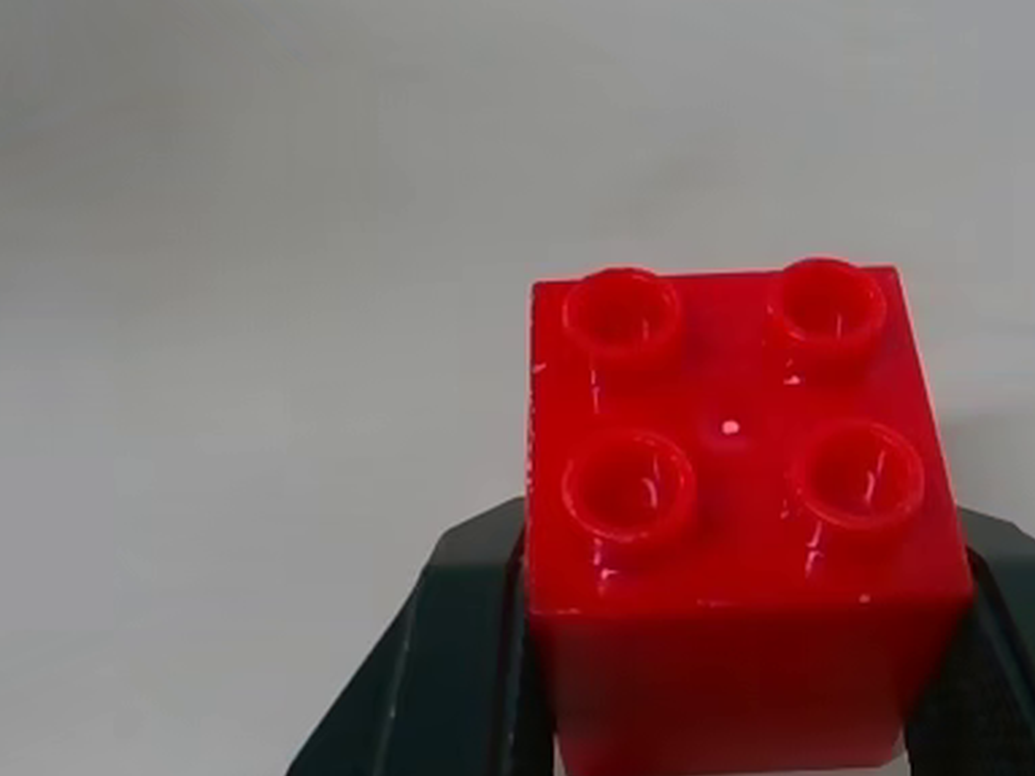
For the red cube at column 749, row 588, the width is 1 inch.
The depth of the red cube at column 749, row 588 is 3 inches.
